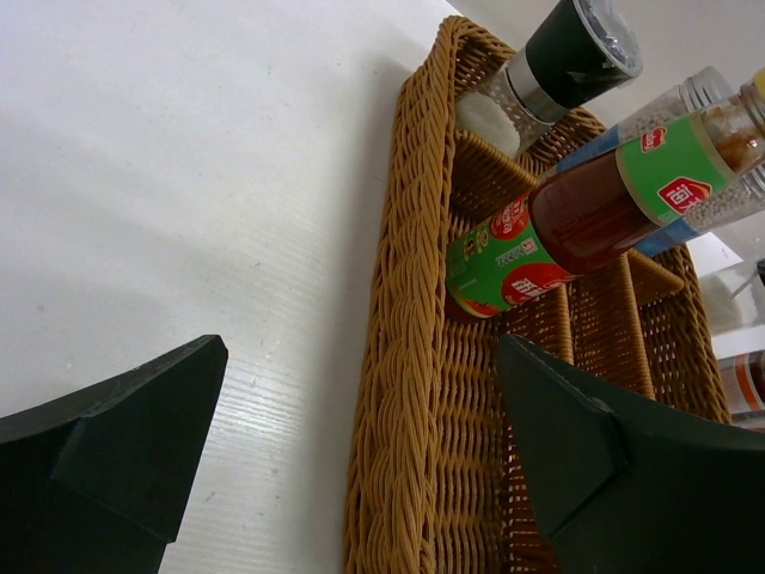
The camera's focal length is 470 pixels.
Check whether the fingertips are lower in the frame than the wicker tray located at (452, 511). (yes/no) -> no
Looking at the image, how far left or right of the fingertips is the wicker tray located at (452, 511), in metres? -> 0.046 right
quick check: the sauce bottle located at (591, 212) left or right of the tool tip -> right
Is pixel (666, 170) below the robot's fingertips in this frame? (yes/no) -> no
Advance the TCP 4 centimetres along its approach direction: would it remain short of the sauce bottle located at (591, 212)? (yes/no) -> yes
